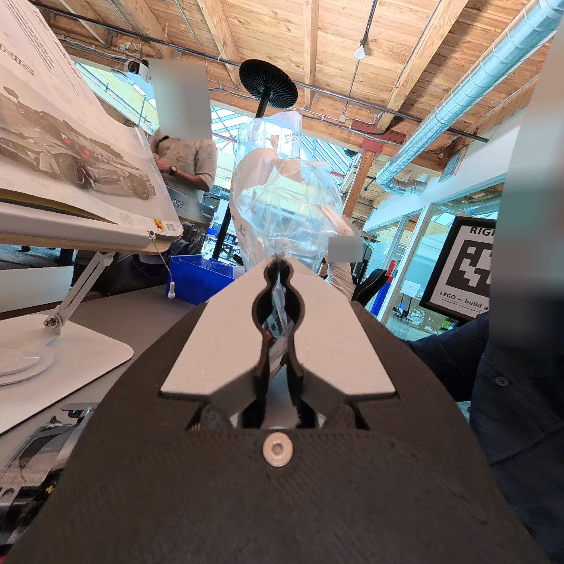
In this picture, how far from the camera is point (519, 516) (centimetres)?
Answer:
about 25.4 cm
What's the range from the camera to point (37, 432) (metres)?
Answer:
about 0.165 m
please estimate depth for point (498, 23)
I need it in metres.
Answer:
about 2.199 m
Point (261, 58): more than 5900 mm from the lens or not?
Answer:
no
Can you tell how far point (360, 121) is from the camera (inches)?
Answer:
about 157.7 in
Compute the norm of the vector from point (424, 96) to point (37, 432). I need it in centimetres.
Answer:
about 457.0 cm
